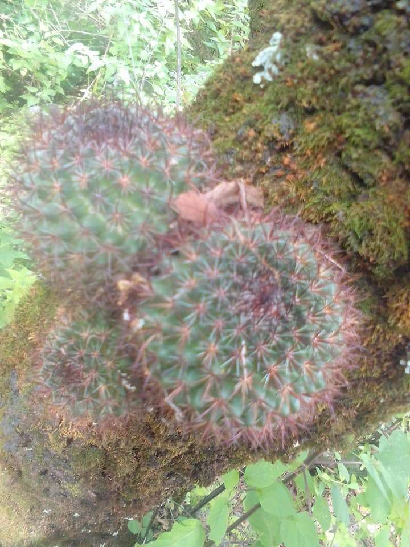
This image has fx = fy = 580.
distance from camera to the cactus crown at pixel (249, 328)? 24.3 cm from the camera.
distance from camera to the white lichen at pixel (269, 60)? 29.5 cm from the camera.
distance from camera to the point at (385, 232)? 27.8 cm from the camera.
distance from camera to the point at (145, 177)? 25.3 cm from the camera.
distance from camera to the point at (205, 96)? 32.9 cm from the camera.
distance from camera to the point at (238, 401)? 24.6 cm from the camera.
